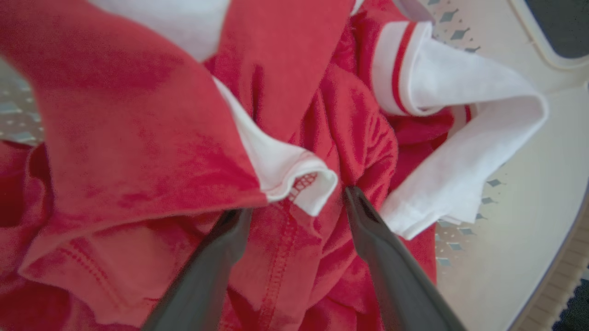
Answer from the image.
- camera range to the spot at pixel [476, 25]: 12.0 cm.
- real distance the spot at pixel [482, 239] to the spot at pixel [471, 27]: 12.2 cm.
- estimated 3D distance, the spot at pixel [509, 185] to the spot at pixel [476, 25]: 9.4 cm.
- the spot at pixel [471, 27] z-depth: 12.3 cm.
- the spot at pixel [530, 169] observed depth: 12.1 cm.
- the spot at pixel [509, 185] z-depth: 12.7 cm.
